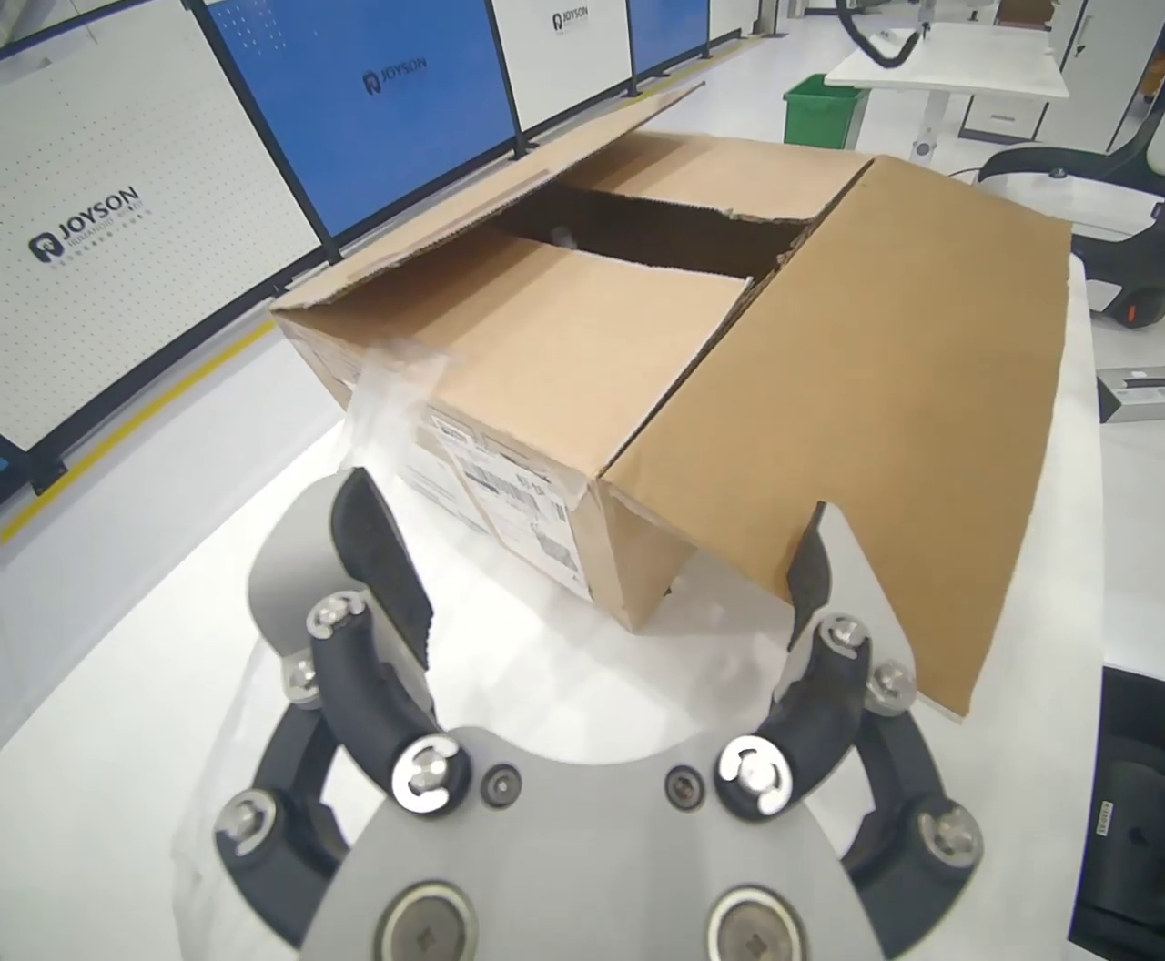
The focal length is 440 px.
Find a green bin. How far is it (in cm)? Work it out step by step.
Position in the image: (818, 107)
Endpoints: (786, 106), (863, 115)
Apparent size = √((863 - 786)² + (115 - 106)²) = 78 px
Real size ≈ 26.7 cm
Distance = focal length · real size / apparent size = 440 · 26.7 / 78 = 150.6 cm
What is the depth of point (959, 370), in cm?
16.4
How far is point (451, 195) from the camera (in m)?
2.52
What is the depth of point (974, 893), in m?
0.17
